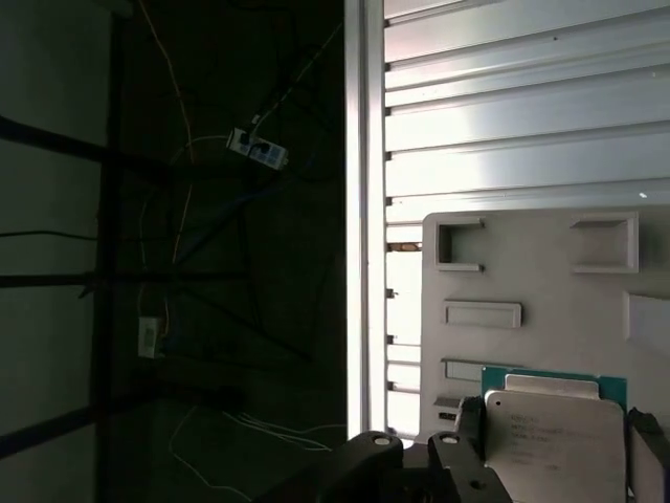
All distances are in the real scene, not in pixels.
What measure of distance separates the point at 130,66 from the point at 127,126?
0.260 metres

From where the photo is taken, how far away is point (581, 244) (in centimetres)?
28.0

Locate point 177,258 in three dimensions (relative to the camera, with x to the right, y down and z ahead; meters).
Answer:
(-0.600, -0.005, 1.599)

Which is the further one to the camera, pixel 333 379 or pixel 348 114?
pixel 333 379

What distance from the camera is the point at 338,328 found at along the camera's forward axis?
4.233 ft

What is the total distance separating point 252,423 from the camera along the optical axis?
1411mm

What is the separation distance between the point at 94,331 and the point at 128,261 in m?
0.312

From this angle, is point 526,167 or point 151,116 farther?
point 151,116

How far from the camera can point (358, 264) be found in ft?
1.151

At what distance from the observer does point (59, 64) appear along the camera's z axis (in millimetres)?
1491

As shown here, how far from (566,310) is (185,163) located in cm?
155.2

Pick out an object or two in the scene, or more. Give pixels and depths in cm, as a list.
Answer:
- cpu (554, 440): 13.4 cm
- grey fixture plate (544, 274): 29.0 cm

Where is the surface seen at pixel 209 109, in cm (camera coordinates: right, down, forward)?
(-46.1, -56.2, 154.8)

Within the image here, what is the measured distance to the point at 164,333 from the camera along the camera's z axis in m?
1.615

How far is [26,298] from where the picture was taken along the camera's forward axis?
139.6 cm

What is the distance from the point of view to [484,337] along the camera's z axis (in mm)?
308

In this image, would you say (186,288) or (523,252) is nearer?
(523,252)

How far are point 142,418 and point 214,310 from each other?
582mm
